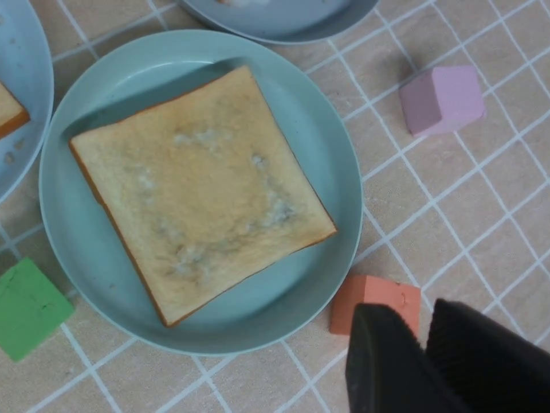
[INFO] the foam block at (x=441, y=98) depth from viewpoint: 327 millimeters.
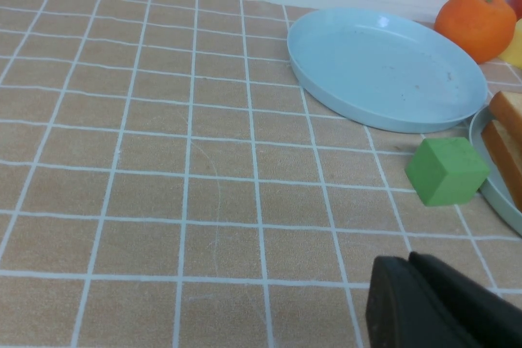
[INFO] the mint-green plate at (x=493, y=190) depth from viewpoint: 305 millimeters.
